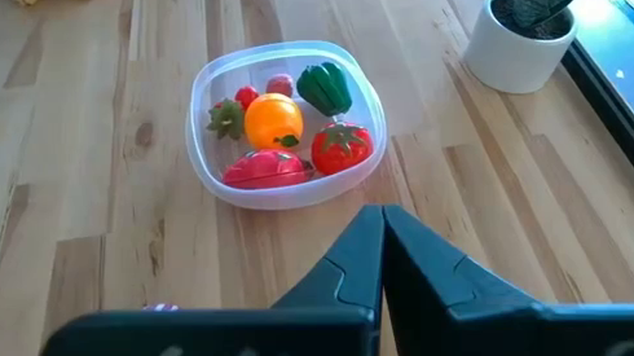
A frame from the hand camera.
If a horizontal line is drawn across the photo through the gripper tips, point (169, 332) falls below it.
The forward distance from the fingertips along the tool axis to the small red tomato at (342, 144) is 256 mm.
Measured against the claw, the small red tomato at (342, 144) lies left.
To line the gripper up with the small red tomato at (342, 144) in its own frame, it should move 11 mm to the left and 70 mm down.
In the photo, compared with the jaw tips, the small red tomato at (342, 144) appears higher.
